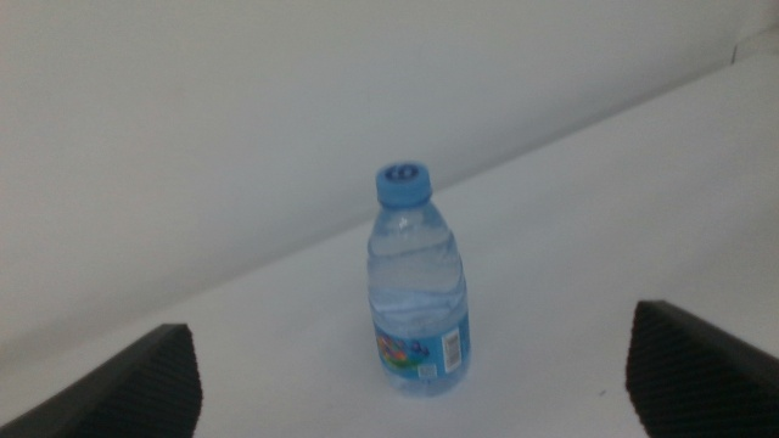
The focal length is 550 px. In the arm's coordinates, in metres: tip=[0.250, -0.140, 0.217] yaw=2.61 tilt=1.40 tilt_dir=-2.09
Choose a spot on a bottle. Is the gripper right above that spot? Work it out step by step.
Bottle: at (418, 286)
Where the gripper would land: below the image
Gap right in the image ~ 0.001 m
Gap up in the image ~ 0.176 m
Image right, in the arm's axes = (cos(yaw), sin(yaw)) = (cos(2.61), sin(2.61)) = (-0.862, 0.507)
Image up, in the arm's axes = (-sin(yaw), cos(yaw)) = (-0.507, -0.862)
Move = gap right * image right + gap up * image up = 0.001 * (-0.862, 0.507) + 0.176 * (-0.507, -0.862) = (-0.090, -0.151) m
New position = tip + move = (0.250, -0.140) + (-0.090, -0.151) = (0.160, -0.291) m
Length of the move = sqrt((-0.090)**2 + (-0.151)**2) = 0.176 m
Lined up (within 0.02 m)? 0.176 >= 0.02, so no
